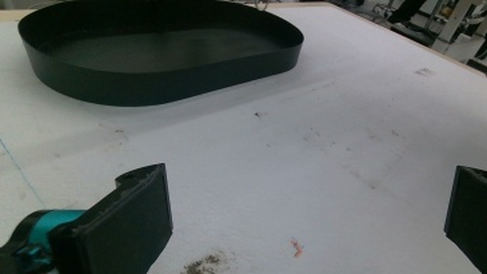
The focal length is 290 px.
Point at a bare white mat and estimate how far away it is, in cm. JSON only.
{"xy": [370, 166], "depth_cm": 25.6}
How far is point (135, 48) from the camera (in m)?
0.304
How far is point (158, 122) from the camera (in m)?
0.231
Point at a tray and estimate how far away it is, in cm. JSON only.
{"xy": [163, 80], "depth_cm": 23.6}
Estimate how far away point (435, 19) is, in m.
2.380
